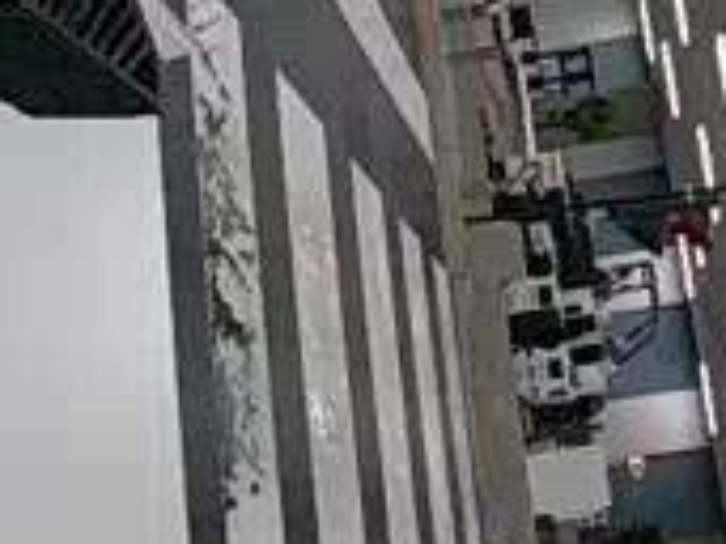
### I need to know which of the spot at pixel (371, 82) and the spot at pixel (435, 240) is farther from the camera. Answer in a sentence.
Measured from the camera, the farther of the spot at pixel (371, 82) and the spot at pixel (435, 240) is the spot at pixel (435, 240).

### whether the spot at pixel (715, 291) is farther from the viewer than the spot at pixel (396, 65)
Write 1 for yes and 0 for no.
1

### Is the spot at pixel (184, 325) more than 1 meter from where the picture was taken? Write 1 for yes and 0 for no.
1

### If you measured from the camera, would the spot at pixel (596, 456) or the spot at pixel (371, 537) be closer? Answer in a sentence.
Of the two, the spot at pixel (596, 456) and the spot at pixel (371, 537), the one nearest the camera is the spot at pixel (371, 537).

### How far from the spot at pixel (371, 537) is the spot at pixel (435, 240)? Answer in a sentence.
The segment joining the spot at pixel (435, 240) and the spot at pixel (371, 537) has a length of 3.14 meters.

